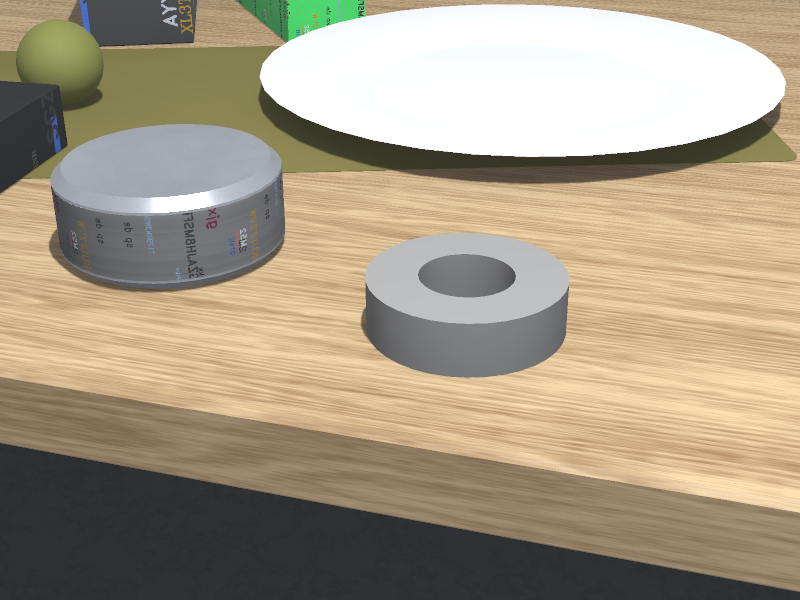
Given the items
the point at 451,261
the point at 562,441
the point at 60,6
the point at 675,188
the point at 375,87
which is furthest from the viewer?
the point at 60,6

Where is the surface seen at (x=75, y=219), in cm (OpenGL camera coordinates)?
(-11.4, 2.8, -41.3)

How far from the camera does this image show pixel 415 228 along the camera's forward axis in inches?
18.31

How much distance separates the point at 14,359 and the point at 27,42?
258 millimetres

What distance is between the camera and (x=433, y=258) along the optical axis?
0.40 meters

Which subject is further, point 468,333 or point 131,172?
point 131,172

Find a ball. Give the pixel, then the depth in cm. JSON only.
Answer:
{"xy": [61, 59], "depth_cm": 57.6}

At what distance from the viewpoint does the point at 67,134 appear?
22.23 inches

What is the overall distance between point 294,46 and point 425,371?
1.094ft

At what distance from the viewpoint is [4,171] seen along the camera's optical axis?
0.50 meters

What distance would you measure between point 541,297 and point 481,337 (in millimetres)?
26

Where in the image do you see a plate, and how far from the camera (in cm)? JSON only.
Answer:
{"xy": [522, 80], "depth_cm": 62.4}

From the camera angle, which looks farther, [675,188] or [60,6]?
[60,6]

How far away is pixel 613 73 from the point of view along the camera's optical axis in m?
0.63

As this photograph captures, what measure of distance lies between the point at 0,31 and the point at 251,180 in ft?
1.29

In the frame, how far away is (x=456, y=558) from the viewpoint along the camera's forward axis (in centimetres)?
163.0

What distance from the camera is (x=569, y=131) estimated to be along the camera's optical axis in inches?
21.73

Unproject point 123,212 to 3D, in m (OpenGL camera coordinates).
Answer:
(-0.095, 0.030, -0.402)

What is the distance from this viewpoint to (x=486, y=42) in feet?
2.26
